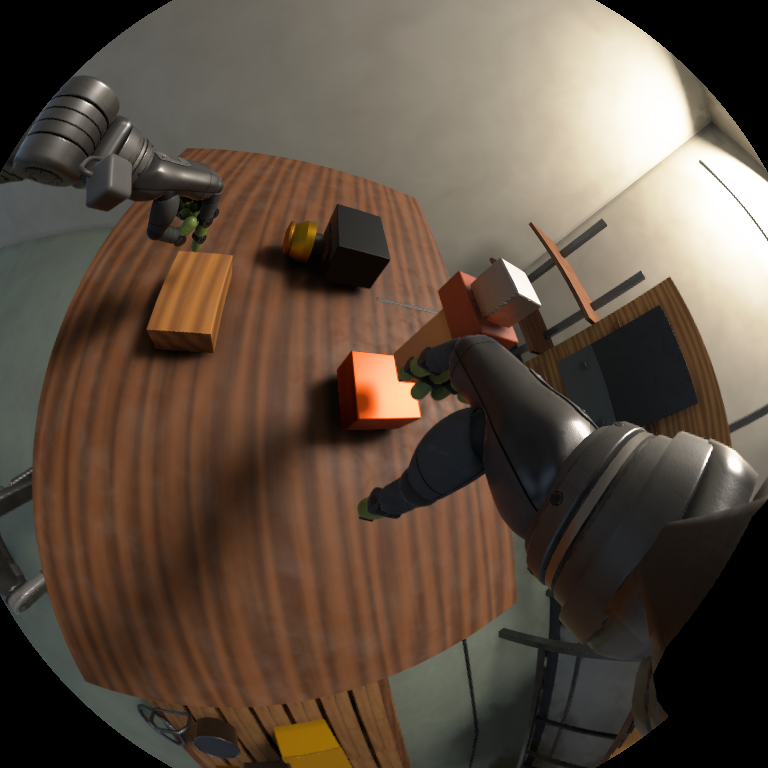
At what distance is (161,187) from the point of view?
12.3 cm

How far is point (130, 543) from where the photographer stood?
162mm

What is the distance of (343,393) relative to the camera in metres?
0.345

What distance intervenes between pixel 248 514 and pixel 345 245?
0.387m

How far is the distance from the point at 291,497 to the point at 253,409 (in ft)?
0.391

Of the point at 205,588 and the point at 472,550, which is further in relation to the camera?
the point at 472,550

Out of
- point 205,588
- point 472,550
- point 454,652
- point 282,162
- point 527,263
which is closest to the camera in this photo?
point 205,588

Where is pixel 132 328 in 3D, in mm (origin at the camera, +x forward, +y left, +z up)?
(246, 354, 78)

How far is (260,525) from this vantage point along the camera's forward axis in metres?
0.256

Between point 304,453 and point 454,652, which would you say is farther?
point 454,652

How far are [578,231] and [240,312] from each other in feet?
8.326

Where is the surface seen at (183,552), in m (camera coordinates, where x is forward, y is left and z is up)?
(0.196, 0.229, -0.192)

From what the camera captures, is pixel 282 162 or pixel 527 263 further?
pixel 527 263

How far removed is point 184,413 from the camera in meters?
0.258

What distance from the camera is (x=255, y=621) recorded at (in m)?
0.198

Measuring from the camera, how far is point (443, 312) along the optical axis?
219 millimetres

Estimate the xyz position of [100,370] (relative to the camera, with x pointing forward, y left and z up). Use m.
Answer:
(0.205, 0.378, 0.018)

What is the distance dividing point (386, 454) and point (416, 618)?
26.8 cm

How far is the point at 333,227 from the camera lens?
0.390 meters

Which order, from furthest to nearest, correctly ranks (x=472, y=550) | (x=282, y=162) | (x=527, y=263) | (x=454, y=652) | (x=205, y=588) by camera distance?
(x=527, y=263) > (x=454, y=652) > (x=282, y=162) > (x=472, y=550) > (x=205, y=588)

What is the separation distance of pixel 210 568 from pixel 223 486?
0.105m

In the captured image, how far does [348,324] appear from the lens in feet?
1.391

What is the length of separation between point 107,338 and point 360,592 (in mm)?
495
